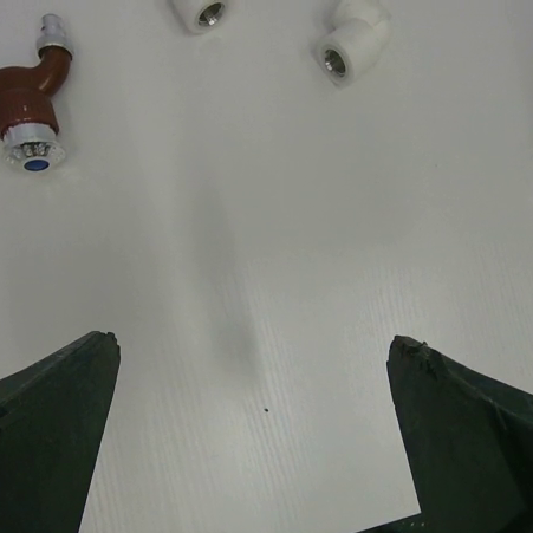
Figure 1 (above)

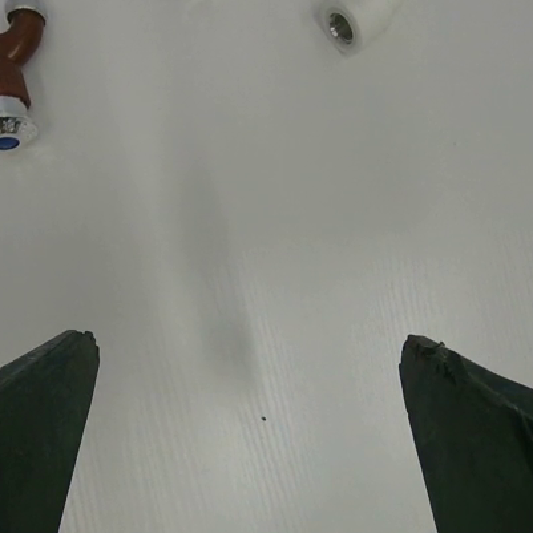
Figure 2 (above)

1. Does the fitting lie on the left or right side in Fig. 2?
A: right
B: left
A
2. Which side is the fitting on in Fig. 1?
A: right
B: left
A
